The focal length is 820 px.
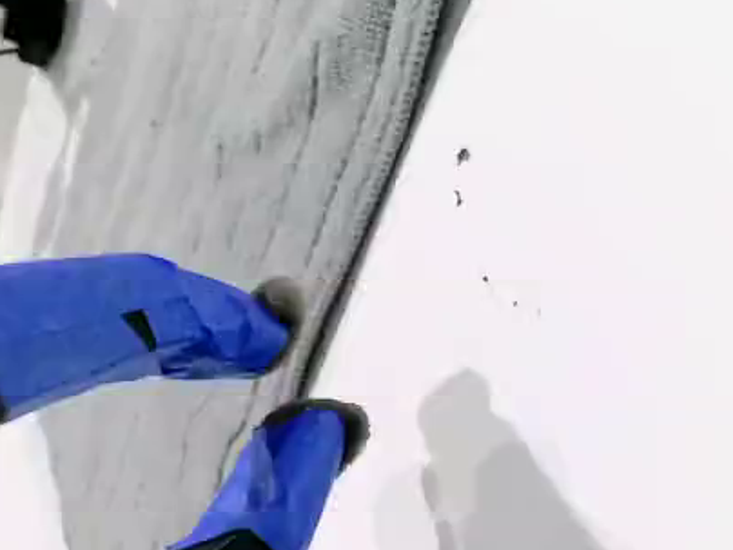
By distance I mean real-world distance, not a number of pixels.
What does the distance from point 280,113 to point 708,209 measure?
144 millimetres

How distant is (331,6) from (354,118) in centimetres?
3.3

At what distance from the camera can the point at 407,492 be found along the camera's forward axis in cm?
16.0

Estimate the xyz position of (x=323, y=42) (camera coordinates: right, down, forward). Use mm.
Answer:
(-11, -58, 213)

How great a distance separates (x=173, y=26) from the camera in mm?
361

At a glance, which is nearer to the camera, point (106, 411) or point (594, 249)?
point (594, 249)

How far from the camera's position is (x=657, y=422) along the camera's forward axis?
11.6 centimetres

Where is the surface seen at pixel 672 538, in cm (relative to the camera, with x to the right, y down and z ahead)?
(4.3, 3.7, 11.0)

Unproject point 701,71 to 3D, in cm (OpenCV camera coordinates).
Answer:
(4.9, -3.0, 12.2)

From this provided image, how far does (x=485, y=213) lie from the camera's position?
0.16m

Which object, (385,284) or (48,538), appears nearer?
(385,284)

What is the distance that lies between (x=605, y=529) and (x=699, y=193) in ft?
0.17

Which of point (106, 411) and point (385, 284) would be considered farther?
point (106, 411)

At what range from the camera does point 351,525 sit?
0.573 feet

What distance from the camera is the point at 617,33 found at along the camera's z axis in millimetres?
137

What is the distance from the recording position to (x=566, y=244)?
0.451 ft

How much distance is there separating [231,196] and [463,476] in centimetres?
14.3

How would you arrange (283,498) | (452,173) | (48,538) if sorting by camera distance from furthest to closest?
(48,538)
(452,173)
(283,498)

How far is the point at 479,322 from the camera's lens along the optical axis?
15.2cm

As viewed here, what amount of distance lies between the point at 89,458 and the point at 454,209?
23.7 centimetres

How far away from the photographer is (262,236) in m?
0.23

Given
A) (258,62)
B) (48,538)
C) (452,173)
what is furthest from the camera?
(48,538)

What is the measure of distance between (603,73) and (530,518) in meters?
0.07
